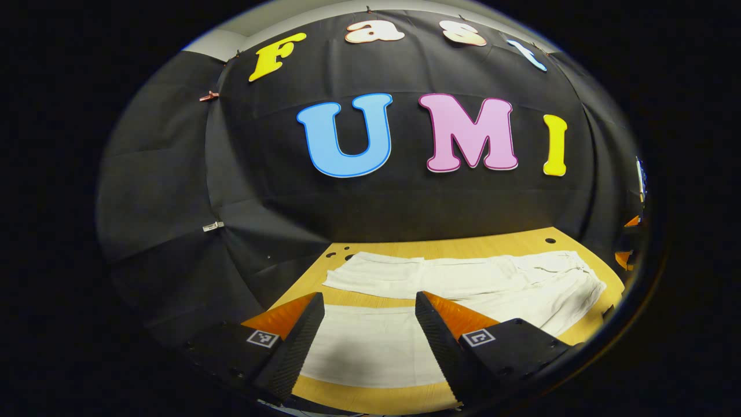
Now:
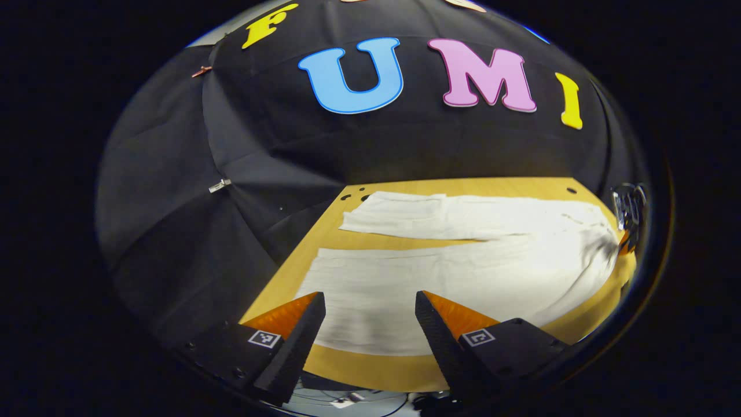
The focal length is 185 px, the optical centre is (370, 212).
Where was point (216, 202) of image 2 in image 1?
[208, 242]
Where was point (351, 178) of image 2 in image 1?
[337, 237]
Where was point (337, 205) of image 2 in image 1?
[322, 262]
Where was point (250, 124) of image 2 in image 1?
[248, 171]
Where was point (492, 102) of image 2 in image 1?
[473, 164]
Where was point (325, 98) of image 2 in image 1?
[318, 159]
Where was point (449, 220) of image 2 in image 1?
[424, 281]
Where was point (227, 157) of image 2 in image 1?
[222, 199]
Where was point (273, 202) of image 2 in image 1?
[262, 250]
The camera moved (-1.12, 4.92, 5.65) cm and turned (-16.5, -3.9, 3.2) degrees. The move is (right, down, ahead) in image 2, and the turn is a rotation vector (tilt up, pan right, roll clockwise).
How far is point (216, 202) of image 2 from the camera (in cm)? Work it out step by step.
Match in image 1: (208, 242)
Lens distortion: too large to triangulate
Estimated depth ≈ 56.5 cm
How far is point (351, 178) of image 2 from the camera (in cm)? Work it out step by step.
Match in image 1: (337, 237)
Lens distortion: small
Corrected for the turn = (337, 237) rotated by (16.5, 3.9, -3.2) degrees = (350, 185)
Disparity in y = 185 - 178 = 7 px, too small to triangulate
Estimated depth ≈ 75.5 cm
